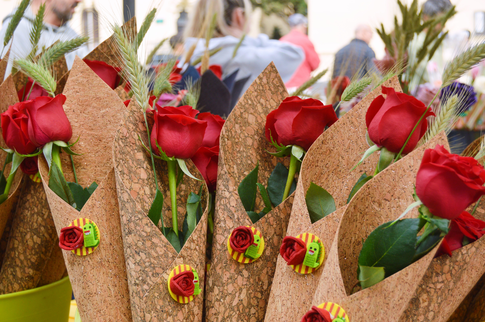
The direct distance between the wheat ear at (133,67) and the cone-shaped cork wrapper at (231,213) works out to 19.4 cm.
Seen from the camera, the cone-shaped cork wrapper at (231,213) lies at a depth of 62.9 cm.
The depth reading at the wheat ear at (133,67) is 63.9 cm.
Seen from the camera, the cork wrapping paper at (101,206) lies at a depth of 63.2 cm.
